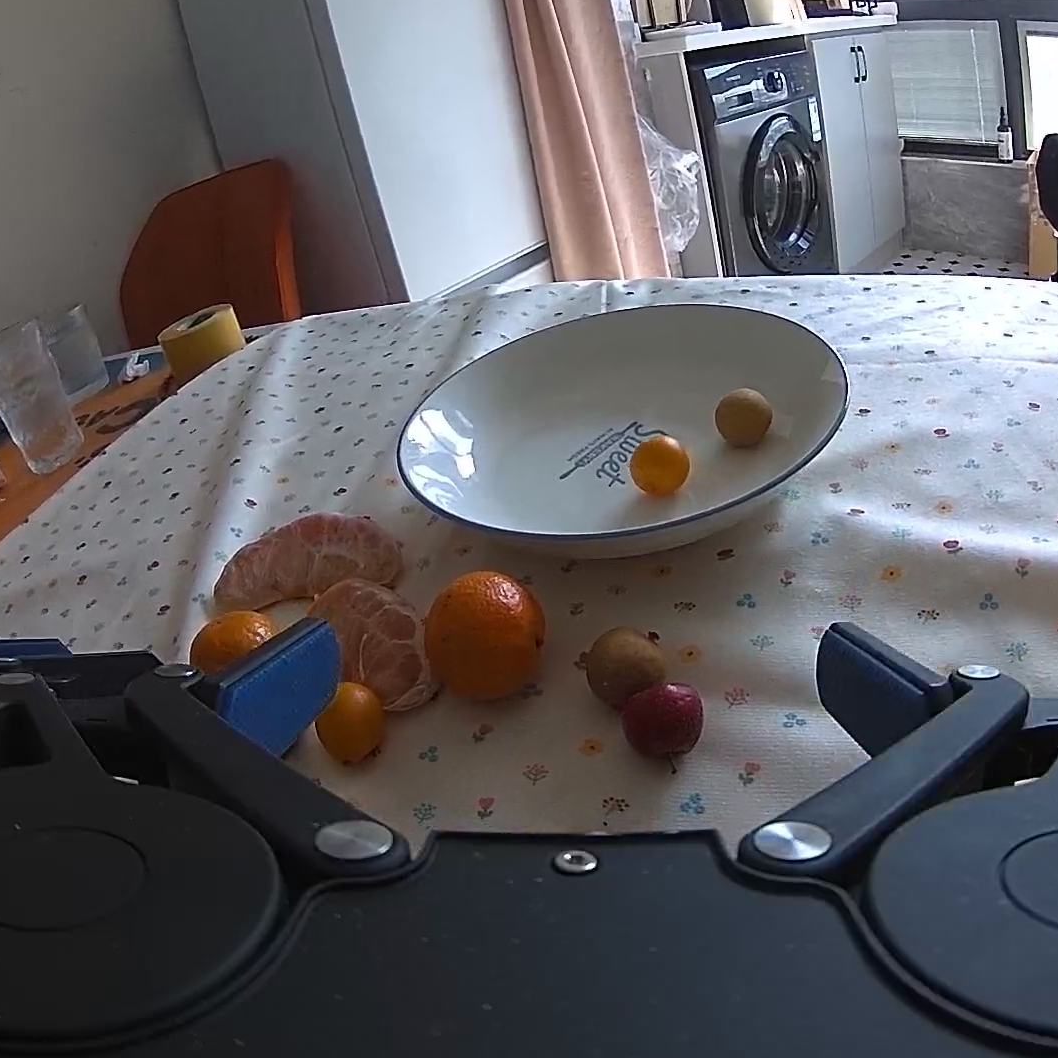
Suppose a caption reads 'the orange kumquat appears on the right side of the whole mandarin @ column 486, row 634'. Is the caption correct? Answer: Yes.
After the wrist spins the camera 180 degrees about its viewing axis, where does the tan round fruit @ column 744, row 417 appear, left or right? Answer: Left.
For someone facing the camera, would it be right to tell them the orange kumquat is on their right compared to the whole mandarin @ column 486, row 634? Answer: No.
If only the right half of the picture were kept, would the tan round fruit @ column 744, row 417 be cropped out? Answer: No.
